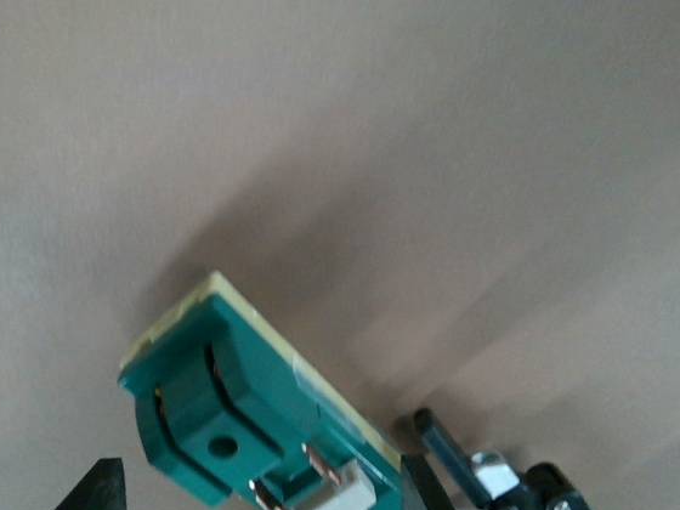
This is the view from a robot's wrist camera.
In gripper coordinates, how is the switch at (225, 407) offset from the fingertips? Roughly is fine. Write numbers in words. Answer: one centimetre left, three centimetres up and three centimetres back
